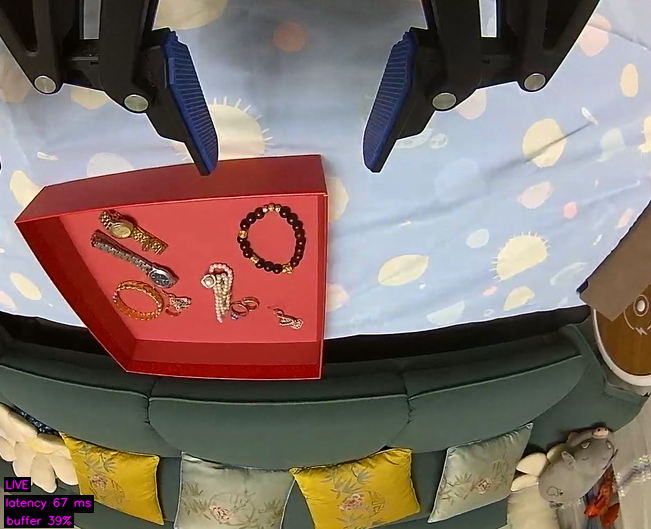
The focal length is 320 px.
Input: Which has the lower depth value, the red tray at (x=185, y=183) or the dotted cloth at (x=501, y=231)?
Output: The red tray
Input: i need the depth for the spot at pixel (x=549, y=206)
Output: 10 inches
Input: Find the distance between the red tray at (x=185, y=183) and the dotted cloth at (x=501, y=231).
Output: 11 inches
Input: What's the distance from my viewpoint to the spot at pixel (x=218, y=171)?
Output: 8 inches
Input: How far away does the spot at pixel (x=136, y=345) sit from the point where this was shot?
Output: 14 inches
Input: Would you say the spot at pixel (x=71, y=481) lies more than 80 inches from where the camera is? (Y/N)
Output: N
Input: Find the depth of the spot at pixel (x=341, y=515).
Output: 37 inches
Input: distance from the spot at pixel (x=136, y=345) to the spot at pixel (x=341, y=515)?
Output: 41 inches
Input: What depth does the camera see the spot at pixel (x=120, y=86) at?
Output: 2 inches
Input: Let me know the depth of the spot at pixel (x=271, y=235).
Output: 10 inches
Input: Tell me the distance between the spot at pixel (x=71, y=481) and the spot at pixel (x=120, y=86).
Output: 65 inches
